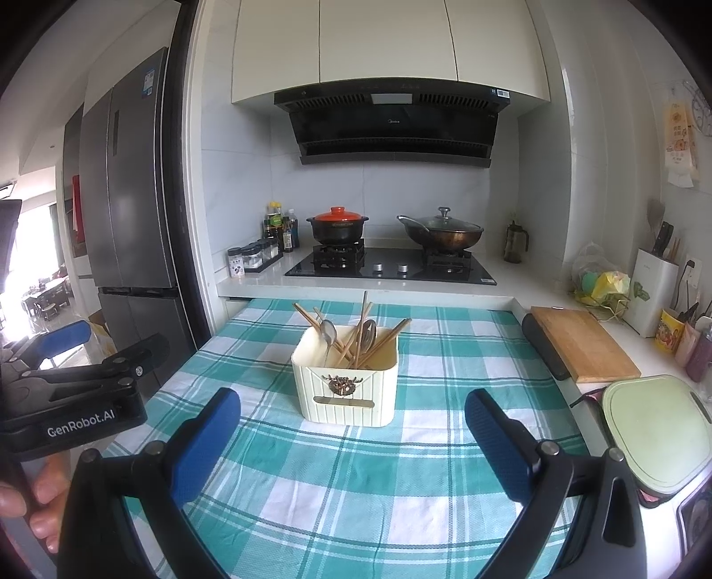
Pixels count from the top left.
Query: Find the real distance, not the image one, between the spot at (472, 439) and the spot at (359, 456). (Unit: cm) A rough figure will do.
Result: 19 cm
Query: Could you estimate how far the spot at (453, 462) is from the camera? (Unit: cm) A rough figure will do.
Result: 35 cm
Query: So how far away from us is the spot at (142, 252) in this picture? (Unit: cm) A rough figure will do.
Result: 89 cm
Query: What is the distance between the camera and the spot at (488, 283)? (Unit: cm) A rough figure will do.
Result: 86 cm
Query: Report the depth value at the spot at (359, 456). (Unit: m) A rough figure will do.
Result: 0.38 m
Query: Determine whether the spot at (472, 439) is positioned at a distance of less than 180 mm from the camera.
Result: no
